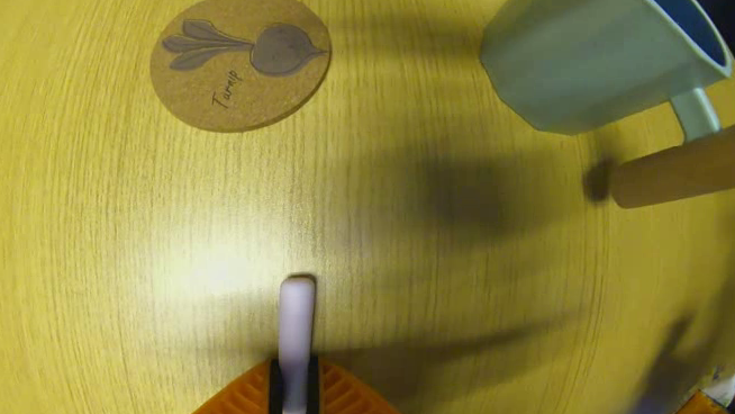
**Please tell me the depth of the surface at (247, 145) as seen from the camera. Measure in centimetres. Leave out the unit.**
13.1

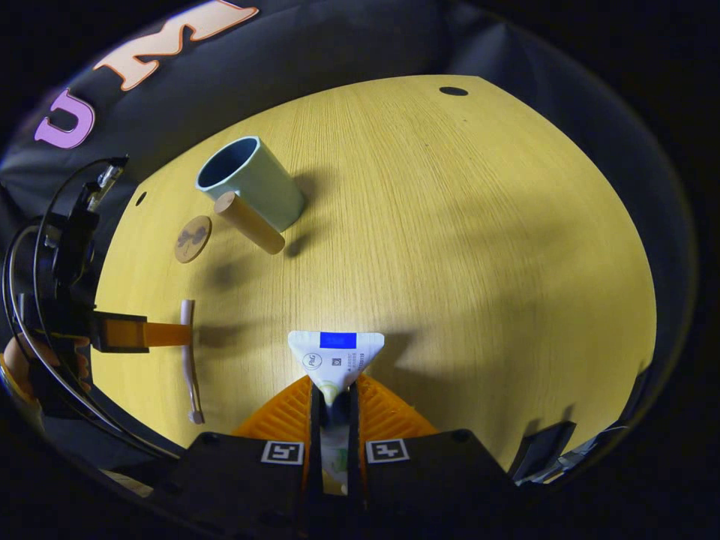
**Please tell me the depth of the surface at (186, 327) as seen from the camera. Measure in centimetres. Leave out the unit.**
22.3

